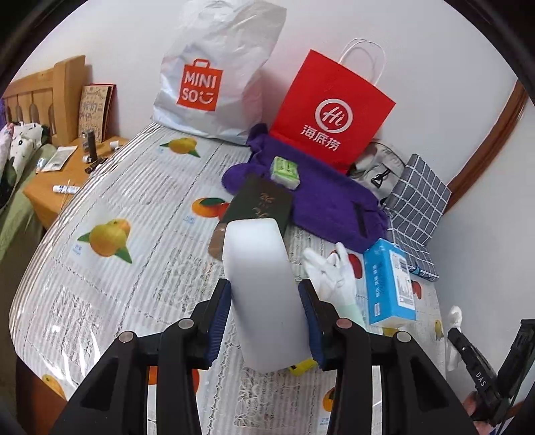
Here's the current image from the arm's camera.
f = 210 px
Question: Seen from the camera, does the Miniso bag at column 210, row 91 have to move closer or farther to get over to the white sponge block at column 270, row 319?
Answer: closer

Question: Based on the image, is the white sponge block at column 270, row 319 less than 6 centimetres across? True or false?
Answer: True

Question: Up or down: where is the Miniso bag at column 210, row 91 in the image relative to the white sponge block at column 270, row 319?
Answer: up

